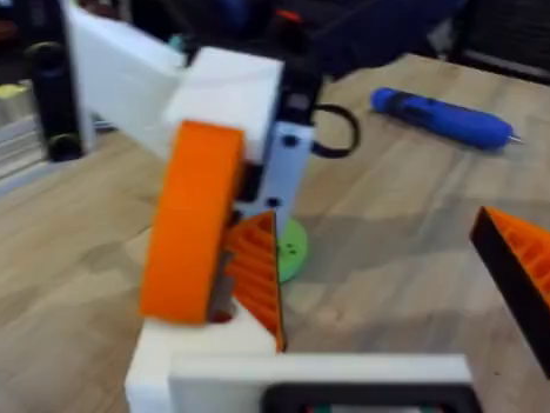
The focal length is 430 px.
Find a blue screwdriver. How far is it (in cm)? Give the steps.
Location: (468, 125)
Edges: (374, 94), (521, 143)
Span in the image = √((521 - 374)² + (143 - 94)²) = 155 px
Real span ≈ 22.3 cm
Distance from the camera = focal length × real span / span in the image = 430 × 22.3 / 155 = 61.9 cm
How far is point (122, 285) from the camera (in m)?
0.37
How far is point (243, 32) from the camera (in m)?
0.26
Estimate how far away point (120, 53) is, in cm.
22.1
